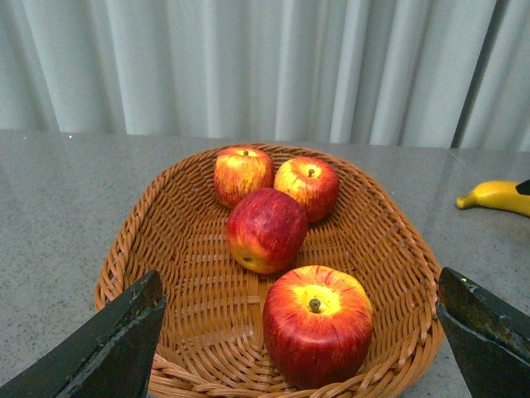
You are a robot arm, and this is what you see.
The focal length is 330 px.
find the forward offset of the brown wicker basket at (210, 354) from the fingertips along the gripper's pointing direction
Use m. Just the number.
0.068
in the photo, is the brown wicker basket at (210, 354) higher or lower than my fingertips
lower
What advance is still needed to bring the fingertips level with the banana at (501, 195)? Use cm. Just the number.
30.0
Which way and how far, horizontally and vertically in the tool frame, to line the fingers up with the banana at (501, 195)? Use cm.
30.2 right; 13.6 down
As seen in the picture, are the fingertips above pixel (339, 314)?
yes
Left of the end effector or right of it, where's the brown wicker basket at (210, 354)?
left
